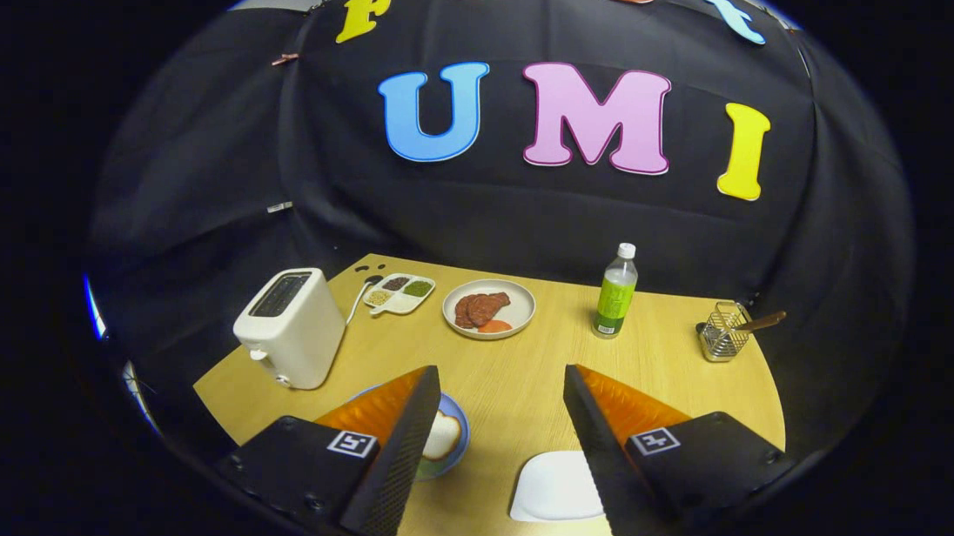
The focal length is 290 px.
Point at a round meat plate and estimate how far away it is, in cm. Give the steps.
Position in the image: (488, 308)
Edges: (442, 309), (534, 309)
Size in pixels = 534 - 442 = 92 px
True size: about 20.5 cm
Depth = focal length * true size / size in pixels = 290 * 20.5 / 92 = 64.6 cm
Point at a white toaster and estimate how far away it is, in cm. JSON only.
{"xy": [290, 326], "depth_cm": 32.9}
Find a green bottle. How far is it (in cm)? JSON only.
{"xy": [616, 291], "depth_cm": 47.6}
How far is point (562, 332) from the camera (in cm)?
55.8
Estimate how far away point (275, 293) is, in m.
0.38
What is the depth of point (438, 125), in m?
0.65
